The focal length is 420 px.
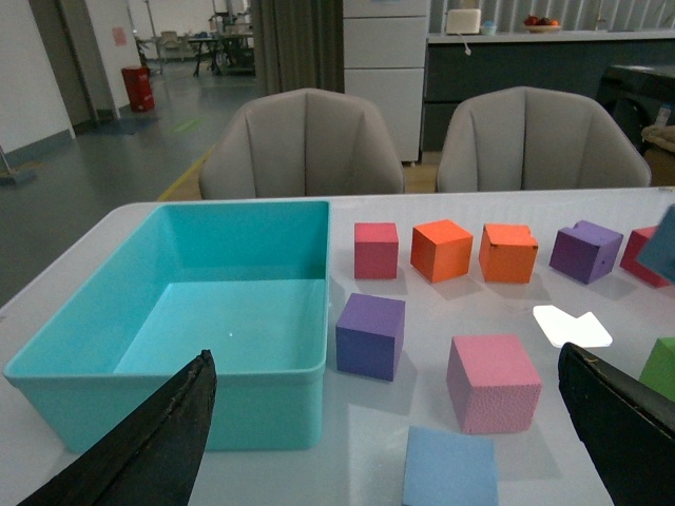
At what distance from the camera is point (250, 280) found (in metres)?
0.595

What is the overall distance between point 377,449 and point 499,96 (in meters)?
0.965

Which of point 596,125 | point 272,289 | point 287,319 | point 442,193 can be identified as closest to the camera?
point 287,319

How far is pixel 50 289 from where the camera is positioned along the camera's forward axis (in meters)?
0.595

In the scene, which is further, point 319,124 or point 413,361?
point 319,124

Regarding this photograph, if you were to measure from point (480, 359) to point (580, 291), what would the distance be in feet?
0.939

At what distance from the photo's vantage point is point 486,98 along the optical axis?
103.9 cm

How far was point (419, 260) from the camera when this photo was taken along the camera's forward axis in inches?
23.39

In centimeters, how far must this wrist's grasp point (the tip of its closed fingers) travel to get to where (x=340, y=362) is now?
33.9

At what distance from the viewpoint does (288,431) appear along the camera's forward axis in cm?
34.3

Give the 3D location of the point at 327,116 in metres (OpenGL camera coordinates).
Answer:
(-0.025, 0.349, -1.028)

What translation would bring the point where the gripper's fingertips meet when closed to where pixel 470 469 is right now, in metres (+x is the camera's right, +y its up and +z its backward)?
(0.080, -0.119, -0.176)

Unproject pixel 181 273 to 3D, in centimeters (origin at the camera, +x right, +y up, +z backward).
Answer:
(-22.6, -2.1, -61.0)

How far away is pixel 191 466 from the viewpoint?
8.6cm

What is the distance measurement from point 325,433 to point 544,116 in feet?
3.230

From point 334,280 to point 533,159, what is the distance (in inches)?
28.67

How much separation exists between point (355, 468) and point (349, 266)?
0.326 metres

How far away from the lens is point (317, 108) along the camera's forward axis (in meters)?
1.038

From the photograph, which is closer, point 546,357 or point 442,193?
point 546,357

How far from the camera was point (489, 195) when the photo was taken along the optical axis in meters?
0.859

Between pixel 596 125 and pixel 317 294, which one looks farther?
pixel 596 125

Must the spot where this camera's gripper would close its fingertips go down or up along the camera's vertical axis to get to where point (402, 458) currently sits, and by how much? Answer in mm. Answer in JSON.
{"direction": "down", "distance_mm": 147}

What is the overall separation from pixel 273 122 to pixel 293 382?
33.69 inches

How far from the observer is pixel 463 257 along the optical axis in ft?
1.891

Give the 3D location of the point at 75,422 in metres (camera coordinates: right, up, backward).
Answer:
(-0.209, -0.130, -0.333)

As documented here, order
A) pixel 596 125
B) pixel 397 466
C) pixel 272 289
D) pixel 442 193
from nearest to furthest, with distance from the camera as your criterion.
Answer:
1. pixel 397 466
2. pixel 272 289
3. pixel 442 193
4. pixel 596 125

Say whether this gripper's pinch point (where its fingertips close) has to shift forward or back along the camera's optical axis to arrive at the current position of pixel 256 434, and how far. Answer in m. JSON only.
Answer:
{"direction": "forward", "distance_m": 0.244}
